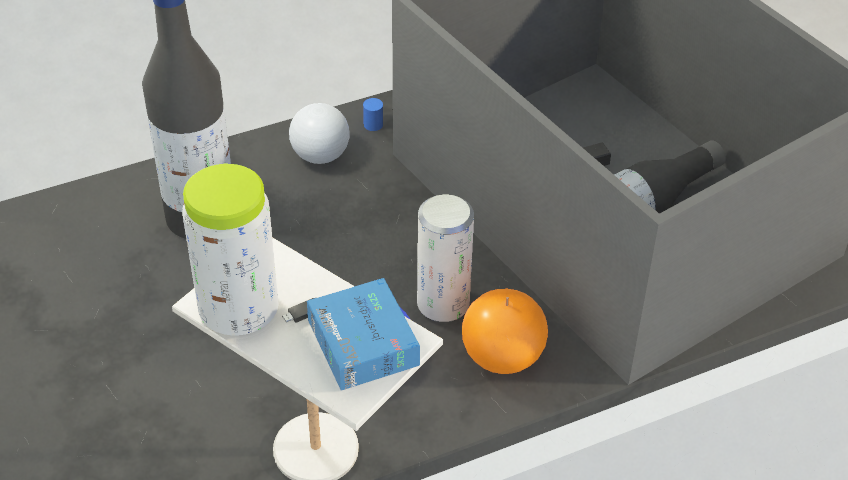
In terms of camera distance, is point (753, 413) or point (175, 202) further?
point (175, 202)

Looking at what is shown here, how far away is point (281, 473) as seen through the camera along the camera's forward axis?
1.267 m

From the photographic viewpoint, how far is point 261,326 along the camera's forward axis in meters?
1.139

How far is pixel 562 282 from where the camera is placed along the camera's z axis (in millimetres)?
1365

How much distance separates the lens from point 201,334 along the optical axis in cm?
138.0

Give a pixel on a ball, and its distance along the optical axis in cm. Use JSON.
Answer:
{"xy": [319, 133], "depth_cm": 150.6}

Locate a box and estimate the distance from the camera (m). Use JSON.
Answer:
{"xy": [363, 333], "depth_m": 1.111}

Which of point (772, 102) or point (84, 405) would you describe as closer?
point (84, 405)

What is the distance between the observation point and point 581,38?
1629mm

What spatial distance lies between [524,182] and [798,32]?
0.311m

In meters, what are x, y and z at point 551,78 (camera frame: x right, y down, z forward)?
(0.150, -0.191, 1.642)

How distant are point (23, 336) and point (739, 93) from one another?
2.560 ft

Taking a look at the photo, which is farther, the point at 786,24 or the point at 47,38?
the point at 47,38

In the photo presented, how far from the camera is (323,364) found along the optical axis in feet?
3.684

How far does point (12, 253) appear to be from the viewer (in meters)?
1.454

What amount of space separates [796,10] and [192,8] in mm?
1398

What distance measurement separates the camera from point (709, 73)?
4.946 ft

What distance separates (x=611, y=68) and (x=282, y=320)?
0.663m

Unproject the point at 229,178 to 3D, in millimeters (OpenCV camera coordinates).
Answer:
(-150, -47, 1071)
